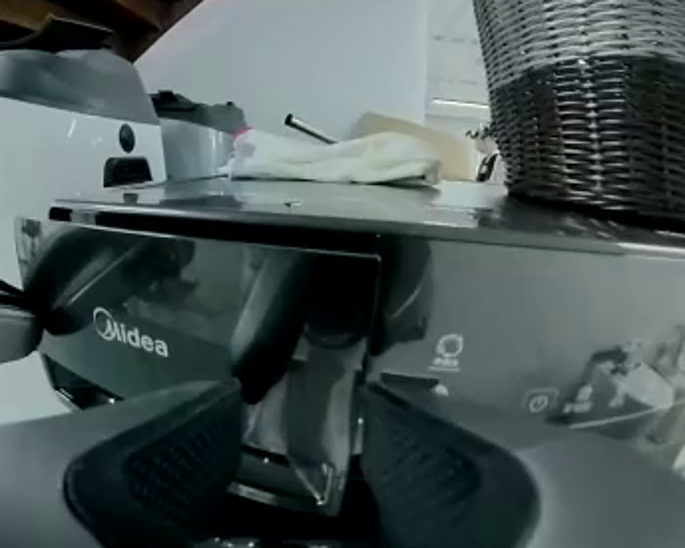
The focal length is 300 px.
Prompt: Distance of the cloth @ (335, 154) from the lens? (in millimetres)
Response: 359

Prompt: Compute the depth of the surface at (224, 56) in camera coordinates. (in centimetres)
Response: 122.2

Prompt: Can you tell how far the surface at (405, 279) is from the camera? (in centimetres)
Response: 12.0

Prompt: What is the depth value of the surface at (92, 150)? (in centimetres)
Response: 35.2

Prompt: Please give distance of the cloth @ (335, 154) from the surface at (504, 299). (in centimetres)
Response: 29.8

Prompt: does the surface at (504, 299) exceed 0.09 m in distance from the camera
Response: Yep

